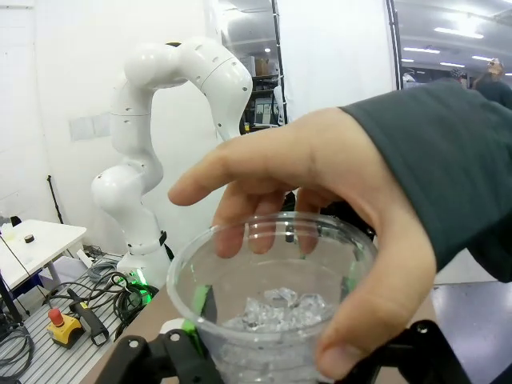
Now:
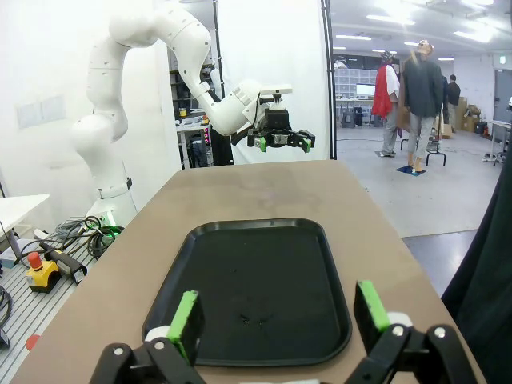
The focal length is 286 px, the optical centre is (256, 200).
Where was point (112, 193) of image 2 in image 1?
[142, 250]
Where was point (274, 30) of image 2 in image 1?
[339, 46]
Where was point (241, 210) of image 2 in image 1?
hidden
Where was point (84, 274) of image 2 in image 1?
[105, 337]
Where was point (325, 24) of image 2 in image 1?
[393, 39]
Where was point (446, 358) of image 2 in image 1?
on the gripper
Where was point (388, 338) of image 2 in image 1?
on the gripper
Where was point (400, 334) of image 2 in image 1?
on the gripper
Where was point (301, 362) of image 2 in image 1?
out of view
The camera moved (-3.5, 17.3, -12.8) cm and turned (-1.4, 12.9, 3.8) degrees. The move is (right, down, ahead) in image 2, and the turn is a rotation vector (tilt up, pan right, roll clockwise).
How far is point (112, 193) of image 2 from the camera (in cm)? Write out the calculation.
Same point in image 1: (142, 250)
Lens distortion: too large to triangulate
Estimated depth ~ 80.6 cm
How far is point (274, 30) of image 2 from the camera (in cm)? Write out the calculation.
Same point in image 1: (339, 46)
Lens distortion: too large to triangulate
Estimated depth ~ 208.0 cm
